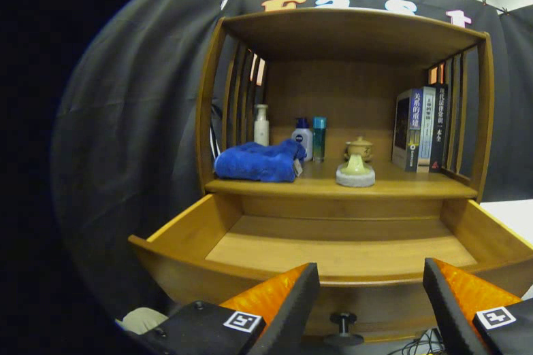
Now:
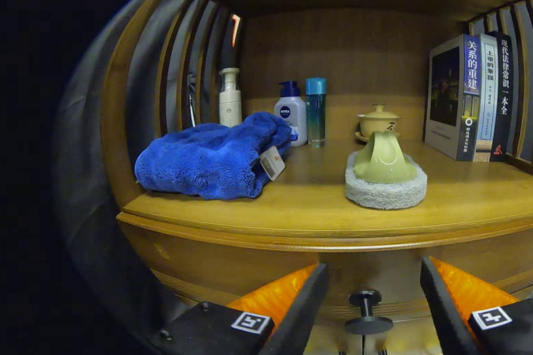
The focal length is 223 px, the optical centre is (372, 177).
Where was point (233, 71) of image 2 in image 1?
[264, 107]
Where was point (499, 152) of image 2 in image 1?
[436, 166]
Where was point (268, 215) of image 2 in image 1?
[300, 187]
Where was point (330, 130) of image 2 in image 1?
[327, 152]
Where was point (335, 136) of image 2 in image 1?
[331, 156]
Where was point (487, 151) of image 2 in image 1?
[426, 166]
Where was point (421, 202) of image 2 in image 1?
[373, 185]
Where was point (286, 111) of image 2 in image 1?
[299, 138]
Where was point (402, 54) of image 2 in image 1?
[378, 98]
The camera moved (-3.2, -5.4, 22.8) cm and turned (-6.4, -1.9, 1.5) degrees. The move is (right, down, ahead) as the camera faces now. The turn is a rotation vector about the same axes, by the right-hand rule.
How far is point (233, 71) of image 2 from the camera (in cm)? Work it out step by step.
In image 1: (264, 107)
Lens distortion: too large to triangulate
Depth by eye: about 31.7 cm
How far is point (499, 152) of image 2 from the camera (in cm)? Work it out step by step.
In image 1: (436, 166)
Lens distortion: too large to triangulate
Depth by eye: about 34.4 cm
